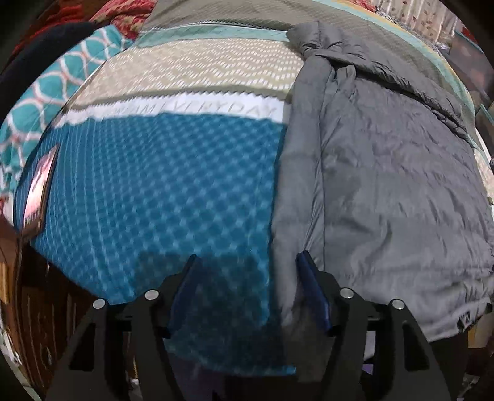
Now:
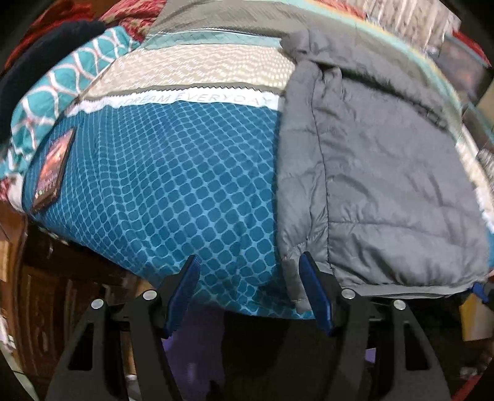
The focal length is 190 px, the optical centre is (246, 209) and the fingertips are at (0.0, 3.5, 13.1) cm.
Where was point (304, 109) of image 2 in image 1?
[313, 116]
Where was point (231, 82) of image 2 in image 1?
[227, 85]
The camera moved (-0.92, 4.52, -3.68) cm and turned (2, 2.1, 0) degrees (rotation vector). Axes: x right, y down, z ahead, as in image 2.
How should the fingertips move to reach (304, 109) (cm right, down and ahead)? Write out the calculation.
In image 1: (313, 116)
Lens distortion: too large to triangulate
Depth by eye ≈ 19.0 cm
Right of the camera ≈ 6.7 cm
Down from the camera ≈ -11.6 cm
From the fingertips = (right, down, depth) − fingertips = (6.7, -11.6, 19.0) − (0.0, 3.5, 13.1) = (6.7, -15.1, 5.9) cm
Between the fingers? no
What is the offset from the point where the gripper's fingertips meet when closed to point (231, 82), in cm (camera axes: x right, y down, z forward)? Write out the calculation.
In image 1: (227, 85)
Lens distortion: too large to triangulate
Depth by eye ≈ 25.1 cm
Right of the camera ≈ -2.4 cm
Down from the camera ≈ -20.0 cm
From the fingertips = (right, down, depth) − fingertips = (-2.4, -20.0, 25.1) − (0.0, 3.5, 13.1) = (-2.4, -23.5, 12.0) cm
Between the fingers? no
